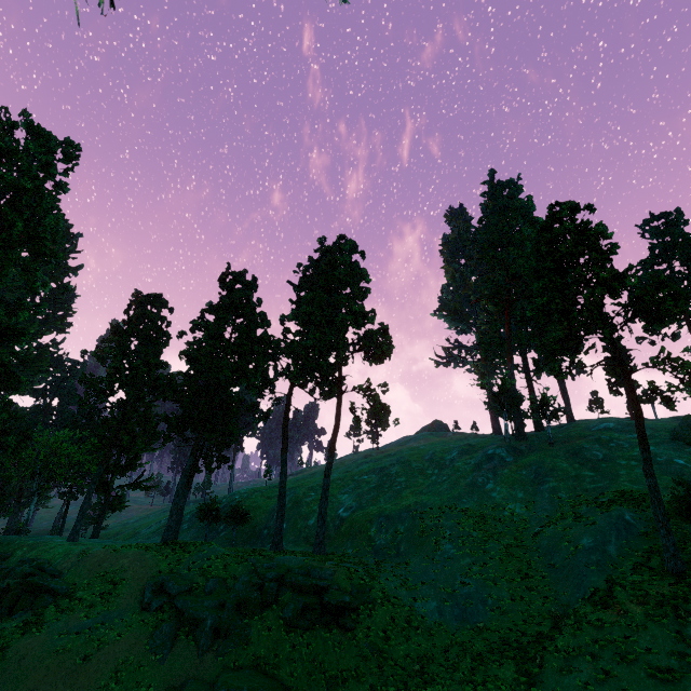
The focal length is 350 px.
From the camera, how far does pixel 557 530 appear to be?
26156mm

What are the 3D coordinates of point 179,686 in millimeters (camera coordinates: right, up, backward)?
(-9316, -19149, -19422)

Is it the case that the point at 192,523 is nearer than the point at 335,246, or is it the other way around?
the point at 335,246

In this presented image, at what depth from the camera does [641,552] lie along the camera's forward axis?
21031 mm

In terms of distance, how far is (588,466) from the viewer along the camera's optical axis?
3566cm

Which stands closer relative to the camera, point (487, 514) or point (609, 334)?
point (609, 334)

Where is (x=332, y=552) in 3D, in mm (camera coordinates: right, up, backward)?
(-1335, -20459, -34188)

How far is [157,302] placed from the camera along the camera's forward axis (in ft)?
151

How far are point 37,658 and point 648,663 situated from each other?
30.9 metres

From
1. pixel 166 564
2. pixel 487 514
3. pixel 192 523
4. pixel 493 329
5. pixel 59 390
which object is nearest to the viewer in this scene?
pixel 166 564

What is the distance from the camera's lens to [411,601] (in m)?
23.9

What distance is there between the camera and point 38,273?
40219mm

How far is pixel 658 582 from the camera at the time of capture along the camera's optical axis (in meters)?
17.4

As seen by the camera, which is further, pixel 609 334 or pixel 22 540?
pixel 22 540

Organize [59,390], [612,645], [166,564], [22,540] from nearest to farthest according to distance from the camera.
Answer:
[612,645] → [166,564] → [22,540] → [59,390]

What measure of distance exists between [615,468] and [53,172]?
2883 inches

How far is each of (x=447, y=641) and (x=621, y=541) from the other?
42.3 ft

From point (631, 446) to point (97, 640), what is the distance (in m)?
49.7

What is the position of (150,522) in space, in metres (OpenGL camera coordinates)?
(-38.32, -34.71, -67.94)

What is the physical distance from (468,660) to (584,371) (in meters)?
62.7

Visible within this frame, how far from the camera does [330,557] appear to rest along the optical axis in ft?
97.0

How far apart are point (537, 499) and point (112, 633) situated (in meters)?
34.6

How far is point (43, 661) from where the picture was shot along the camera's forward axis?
64.5 ft
